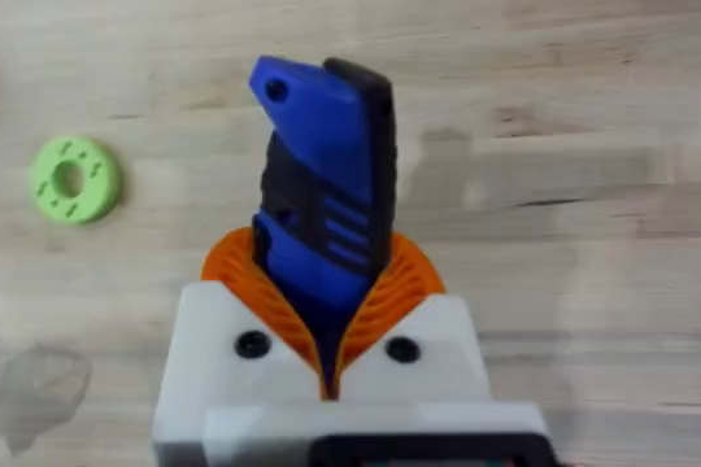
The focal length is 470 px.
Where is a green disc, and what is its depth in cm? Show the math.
Pixel: (75, 177)
Opposite edges: (75, 138), (75, 223)
Span in the image = 223 - 138 = 85 px
Actual span ≈ 8.8 cm
Distance from the camera = focal length · actual span / span in the image = 470 · 8.8 / 85 = 48.7 cm
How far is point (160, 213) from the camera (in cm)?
48.4
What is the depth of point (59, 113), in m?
0.506
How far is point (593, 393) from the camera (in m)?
0.410
